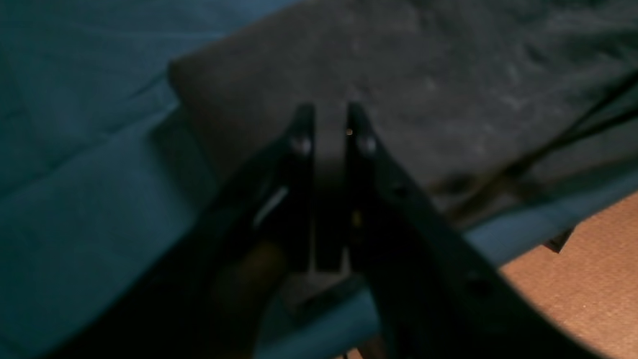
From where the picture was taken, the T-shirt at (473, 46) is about 16.4 centimetres away.
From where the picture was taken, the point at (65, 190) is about 22.9 centimetres away.
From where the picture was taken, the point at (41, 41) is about 23.0 centimetres away.
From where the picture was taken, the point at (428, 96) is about 16.3 centimetres away.
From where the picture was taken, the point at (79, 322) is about 22.7 centimetres away.
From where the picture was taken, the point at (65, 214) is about 22.9 centimetres away.
